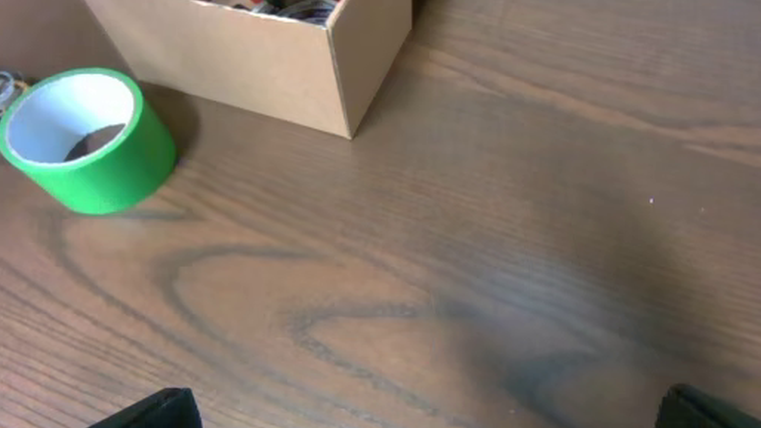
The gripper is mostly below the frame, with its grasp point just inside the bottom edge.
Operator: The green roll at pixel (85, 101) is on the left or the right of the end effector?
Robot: Left
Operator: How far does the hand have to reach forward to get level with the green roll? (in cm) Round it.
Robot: Roughly 28 cm
